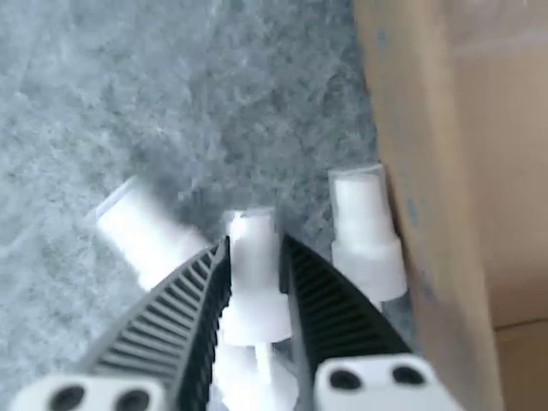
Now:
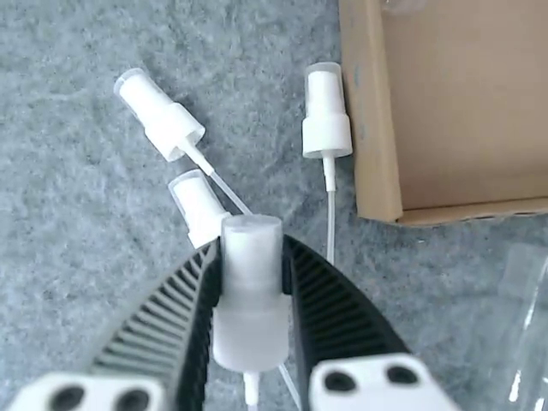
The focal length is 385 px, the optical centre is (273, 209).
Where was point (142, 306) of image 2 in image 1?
on the gripper
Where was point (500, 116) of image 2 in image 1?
out of view
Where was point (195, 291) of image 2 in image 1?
on the gripper
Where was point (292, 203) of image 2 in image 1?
hidden
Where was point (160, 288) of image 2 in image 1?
on the gripper
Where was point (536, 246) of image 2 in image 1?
out of view
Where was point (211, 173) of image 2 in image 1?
hidden
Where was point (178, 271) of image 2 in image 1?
on the gripper
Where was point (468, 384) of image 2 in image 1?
out of view
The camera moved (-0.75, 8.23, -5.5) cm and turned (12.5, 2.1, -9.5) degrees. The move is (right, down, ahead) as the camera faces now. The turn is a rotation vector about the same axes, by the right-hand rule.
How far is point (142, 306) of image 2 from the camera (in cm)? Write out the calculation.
In image 1: it moves with the camera, so can't triangulate
Depth: about 9.9 cm
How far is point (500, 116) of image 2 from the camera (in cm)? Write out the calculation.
In image 1: out of view, so can't triangulate
Depth: about 22.2 cm
